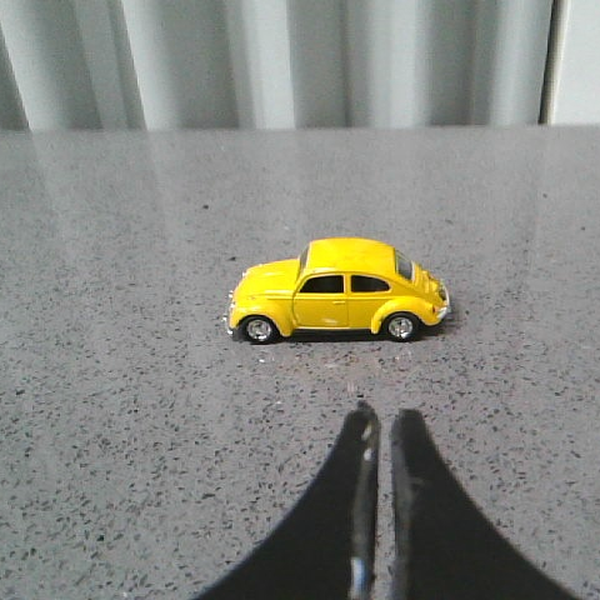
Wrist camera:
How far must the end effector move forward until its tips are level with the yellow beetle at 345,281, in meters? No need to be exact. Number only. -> 0.17
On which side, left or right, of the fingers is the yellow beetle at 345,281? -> left
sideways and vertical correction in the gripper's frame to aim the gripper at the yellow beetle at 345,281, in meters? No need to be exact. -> left by 0.01 and down by 0.03
